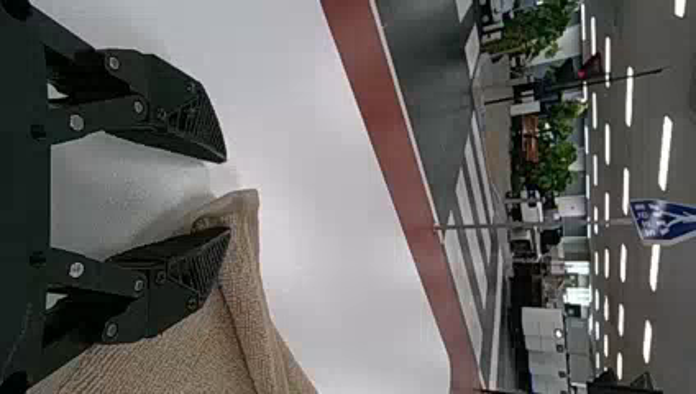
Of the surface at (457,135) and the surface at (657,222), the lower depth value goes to the surface at (657,222).
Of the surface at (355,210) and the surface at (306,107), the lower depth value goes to the surface at (306,107).
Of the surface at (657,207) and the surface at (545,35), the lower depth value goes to the surface at (657,207).
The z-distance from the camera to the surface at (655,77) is 18 ft.
